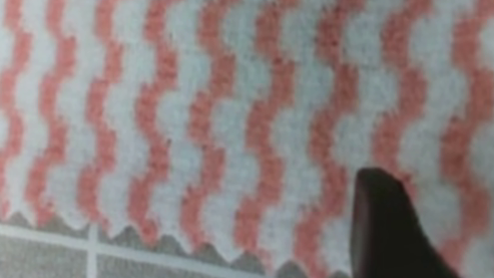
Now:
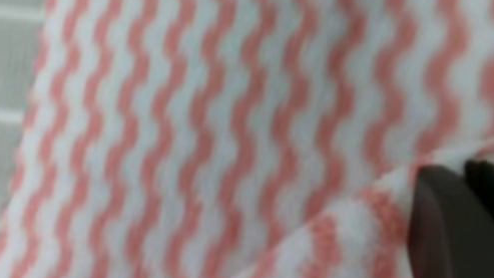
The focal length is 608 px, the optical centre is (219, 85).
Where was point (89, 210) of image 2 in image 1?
out of view
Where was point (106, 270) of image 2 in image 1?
out of view
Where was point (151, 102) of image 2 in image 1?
out of view
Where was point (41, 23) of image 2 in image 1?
out of view
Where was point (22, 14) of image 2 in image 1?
out of view
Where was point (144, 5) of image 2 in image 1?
out of view
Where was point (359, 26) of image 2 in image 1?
out of view
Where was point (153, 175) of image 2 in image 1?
out of view
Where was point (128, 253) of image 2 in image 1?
out of view
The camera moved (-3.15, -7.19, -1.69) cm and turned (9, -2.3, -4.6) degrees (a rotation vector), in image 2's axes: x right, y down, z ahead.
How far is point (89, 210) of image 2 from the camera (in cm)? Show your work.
In image 1: out of view, so can't triangulate
Estimated depth ≈ 20.6 cm
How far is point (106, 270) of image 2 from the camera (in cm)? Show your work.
In image 1: out of view, so can't triangulate
Estimated depth ≈ 19.9 cm
